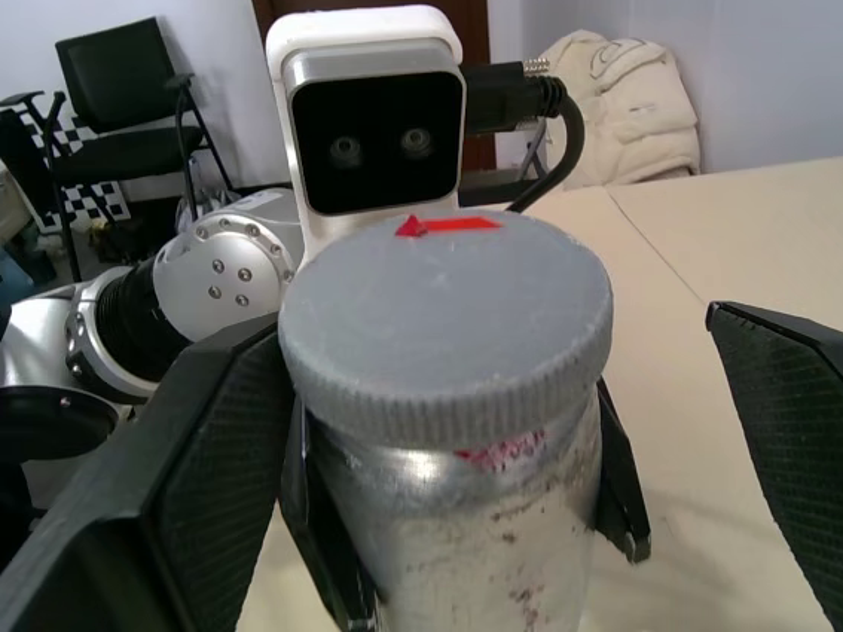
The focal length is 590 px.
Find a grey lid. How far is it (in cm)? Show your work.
Pixel: (437, 341)
Opposite edges: (281, 346), (611, 316)
Span in the image = √((611 − 281)² + (346 − 316)²) = 331 px
True span ≈ 4.5 cm
Depth = focal length × true span / span in the image = 590 × 4.5 / 331 = 8.0 cm
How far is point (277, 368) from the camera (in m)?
0.077
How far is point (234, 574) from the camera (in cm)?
6.8
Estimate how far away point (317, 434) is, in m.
0.082
